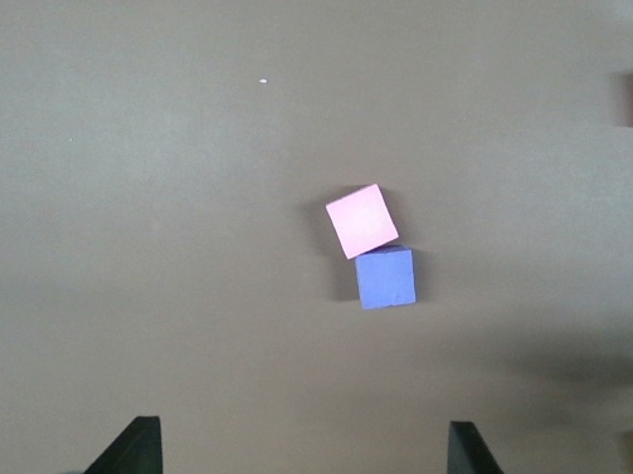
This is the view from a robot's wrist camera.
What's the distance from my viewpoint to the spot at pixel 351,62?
~22.3 inches

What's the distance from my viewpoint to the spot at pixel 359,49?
~22.2 inches

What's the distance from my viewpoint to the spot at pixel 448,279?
~22.9 inches

